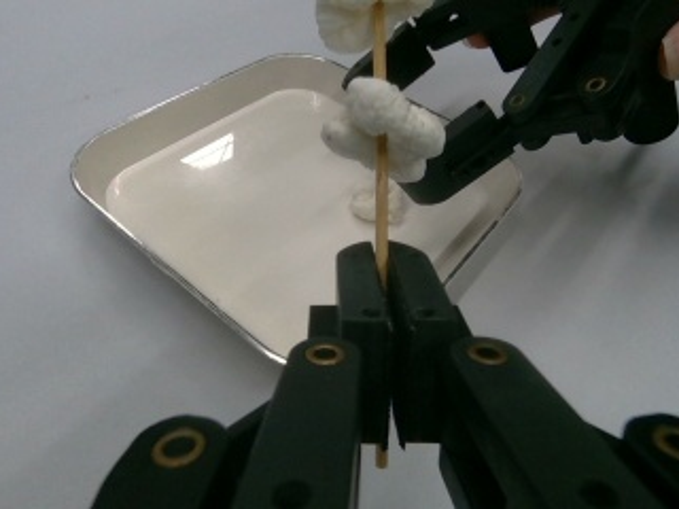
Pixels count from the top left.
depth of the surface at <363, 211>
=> It's roughly 19.3 cm from the lens.
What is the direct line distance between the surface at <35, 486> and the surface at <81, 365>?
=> Looks like 3.6 cm.
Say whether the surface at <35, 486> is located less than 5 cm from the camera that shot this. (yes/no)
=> No
